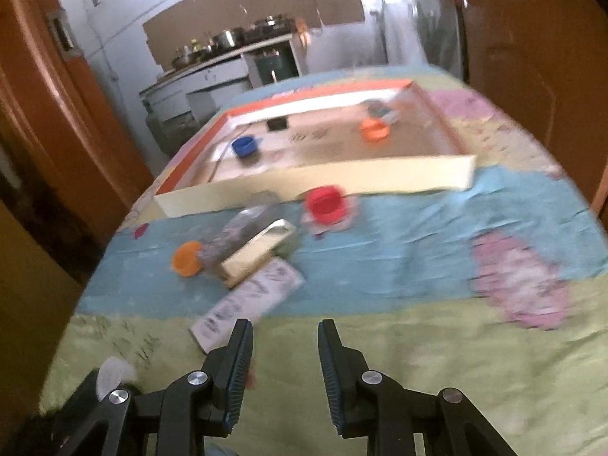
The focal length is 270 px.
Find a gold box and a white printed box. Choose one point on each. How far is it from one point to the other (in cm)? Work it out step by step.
Gold box: at (258, 255), depth ≈ 17.9 cm
White printed box: at (249, 303), depth ≈ 16.0 cm
Difference in the image plane ≈ 2.9 cm
Depth difference = 17.9 - 16.0 = 1.9 cm
Total distance = √(difference in the image plane² + depth difference²) = √(2.9² + 1.9²) = 3.5 cm
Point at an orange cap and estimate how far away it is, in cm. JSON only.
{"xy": [375, 130], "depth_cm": 24.6}
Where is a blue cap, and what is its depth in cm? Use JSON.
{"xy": [247, 147], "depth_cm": 28.9}
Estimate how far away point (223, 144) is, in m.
0.342
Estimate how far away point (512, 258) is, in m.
0.130
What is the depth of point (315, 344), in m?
0.141
